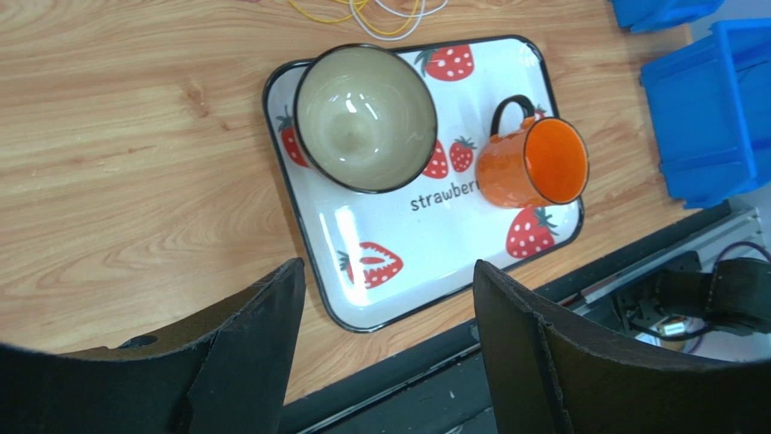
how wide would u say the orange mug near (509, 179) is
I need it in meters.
0.109 meters
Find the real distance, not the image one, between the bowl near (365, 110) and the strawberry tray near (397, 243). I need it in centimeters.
13.7 centimeters
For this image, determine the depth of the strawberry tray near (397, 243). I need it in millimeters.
407 millimeters
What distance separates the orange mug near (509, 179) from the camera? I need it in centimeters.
40.1 centimeters
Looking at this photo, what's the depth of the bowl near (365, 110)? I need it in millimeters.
384 millimeters
